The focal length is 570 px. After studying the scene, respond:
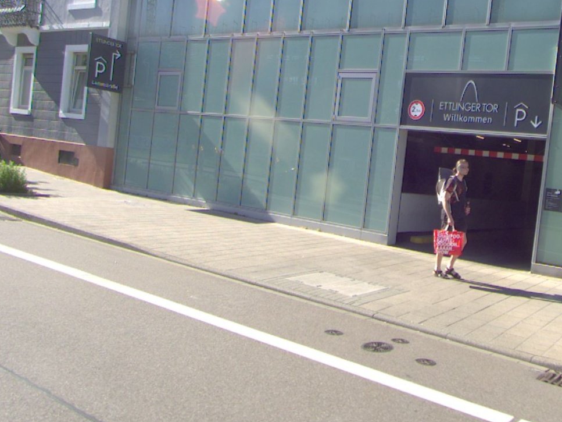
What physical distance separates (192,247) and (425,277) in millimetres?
4114

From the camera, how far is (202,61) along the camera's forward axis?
16632 millimetres

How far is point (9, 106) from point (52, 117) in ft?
9.84

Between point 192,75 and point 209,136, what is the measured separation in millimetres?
1834

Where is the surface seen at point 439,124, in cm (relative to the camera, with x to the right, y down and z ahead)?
(329, -173, 1159)

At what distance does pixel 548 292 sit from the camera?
8672 mm

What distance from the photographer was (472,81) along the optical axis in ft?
36.4

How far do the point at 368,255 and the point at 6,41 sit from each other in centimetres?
1781

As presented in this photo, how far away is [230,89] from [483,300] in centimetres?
991

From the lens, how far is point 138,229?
1198cm

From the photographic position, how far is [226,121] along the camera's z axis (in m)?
15.9

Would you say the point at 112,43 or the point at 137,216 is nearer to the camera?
the point at 137,216

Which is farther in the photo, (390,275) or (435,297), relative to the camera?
(390,275)

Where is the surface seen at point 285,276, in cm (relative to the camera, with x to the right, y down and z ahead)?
(9, 95, 883)

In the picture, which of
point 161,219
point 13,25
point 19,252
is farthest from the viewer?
point 13,25

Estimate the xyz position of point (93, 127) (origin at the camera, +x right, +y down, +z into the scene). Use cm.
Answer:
(-581, -258, 1971)

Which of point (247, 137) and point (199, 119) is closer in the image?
point (247, 137)

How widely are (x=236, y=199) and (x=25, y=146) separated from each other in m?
10.4

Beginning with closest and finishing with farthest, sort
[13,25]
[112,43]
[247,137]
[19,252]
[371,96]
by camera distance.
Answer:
[19,252], [371,96], [247,137], [112,43], [13,25]

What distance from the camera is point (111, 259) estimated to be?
30.1ft

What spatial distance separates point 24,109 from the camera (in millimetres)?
23116

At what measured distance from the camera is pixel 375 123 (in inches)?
498

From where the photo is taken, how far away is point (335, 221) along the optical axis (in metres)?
13.4
